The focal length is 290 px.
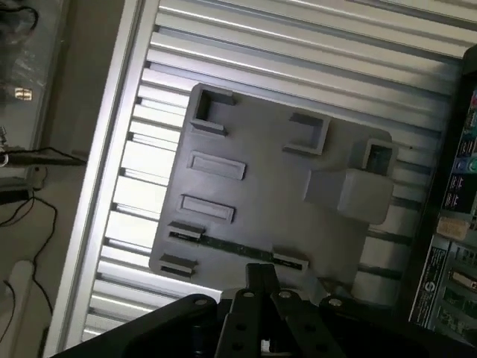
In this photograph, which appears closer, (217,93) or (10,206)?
(217,93)

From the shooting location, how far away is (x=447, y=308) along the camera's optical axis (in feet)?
0.908

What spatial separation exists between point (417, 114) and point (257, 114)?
17.2cm

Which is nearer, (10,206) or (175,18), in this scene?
(175,18)

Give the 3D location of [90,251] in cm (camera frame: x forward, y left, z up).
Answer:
(32.3, 16.4, -7.7)

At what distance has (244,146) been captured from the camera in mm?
308

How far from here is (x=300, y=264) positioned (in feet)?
0.958

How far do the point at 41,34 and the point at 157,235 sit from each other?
112.8 centimetres

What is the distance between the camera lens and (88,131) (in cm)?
114.7

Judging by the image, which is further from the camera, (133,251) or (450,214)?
(133,251)

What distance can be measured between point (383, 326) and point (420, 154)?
28.1 cm

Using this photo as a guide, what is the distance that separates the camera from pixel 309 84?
31.4 cm

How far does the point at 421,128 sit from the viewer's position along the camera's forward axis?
1.023ft

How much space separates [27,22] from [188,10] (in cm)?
107.9

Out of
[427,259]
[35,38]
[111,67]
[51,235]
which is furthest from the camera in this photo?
[51,235]

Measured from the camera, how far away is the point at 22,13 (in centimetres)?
103.9

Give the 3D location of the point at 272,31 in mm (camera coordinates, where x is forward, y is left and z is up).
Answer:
(314, -37, 163)

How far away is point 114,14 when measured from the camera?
3.744 feet

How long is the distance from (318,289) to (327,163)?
13.1 cm

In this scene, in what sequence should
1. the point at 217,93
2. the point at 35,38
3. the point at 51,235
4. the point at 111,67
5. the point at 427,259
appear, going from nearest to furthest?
1. the point at 217,93
2. the point at 427,259
3. the point at 111,67
4. the point at 35,38
5. the point at 51,235

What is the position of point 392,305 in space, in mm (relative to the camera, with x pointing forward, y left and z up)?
(314, -168, -133)

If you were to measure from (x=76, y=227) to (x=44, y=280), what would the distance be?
3.646 ft

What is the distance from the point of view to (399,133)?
0.313m
